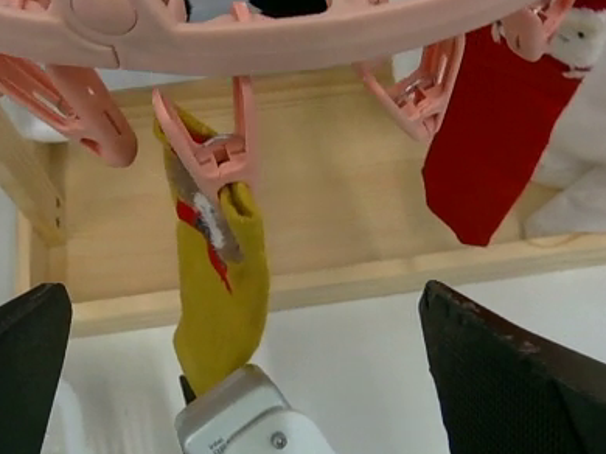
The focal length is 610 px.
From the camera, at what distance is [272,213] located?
1.963ft

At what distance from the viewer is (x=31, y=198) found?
1.618 feet

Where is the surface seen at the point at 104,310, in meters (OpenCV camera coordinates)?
(-0.169, 0.071, 0.501)

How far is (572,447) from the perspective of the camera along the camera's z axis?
0.268ft

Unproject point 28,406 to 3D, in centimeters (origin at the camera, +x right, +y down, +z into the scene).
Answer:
(-5.6, 3.7, 11.9)

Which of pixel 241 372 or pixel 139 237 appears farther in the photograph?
pixel 139 237

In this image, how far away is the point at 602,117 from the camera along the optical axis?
0.533 meters

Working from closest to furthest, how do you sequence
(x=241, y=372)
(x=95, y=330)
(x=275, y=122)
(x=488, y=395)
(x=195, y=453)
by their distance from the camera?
(x=488, y=395), (x=195, y=453), (x=241, y=372), (x=95, y=330), (x=275, y=122)

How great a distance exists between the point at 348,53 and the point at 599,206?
1.411 feet

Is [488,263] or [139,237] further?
[139,237]

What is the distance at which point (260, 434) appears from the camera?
21.8cm

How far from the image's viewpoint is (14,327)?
0.367ft

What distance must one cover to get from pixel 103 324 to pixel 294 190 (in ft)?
0.740

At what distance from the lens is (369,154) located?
63.1 centimetres

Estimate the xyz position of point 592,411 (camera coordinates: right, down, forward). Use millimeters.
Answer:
(35, 22, 78)

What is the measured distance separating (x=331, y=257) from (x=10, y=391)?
0.479m

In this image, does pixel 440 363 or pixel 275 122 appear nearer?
pixel 440 363

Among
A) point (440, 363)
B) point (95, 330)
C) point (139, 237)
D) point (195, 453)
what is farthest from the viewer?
point (139, 237)

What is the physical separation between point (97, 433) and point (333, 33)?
0.459 m

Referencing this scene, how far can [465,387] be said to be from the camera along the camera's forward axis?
0.121m

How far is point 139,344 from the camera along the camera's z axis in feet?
1.774

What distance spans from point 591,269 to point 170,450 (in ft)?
1.360

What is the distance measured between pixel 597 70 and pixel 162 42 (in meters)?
0.468
